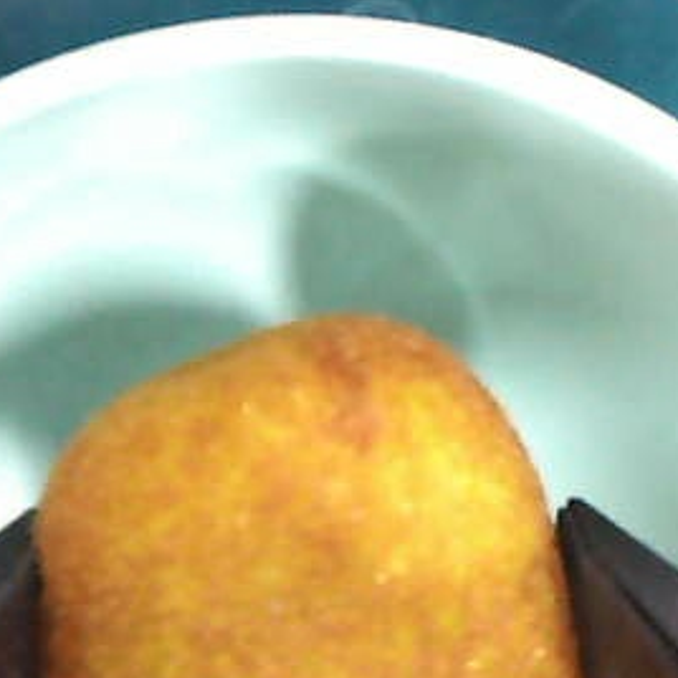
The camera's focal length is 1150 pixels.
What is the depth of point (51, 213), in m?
0.152
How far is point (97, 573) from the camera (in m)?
0.104
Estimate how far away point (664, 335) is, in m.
0.150
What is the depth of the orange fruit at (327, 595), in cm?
10.9
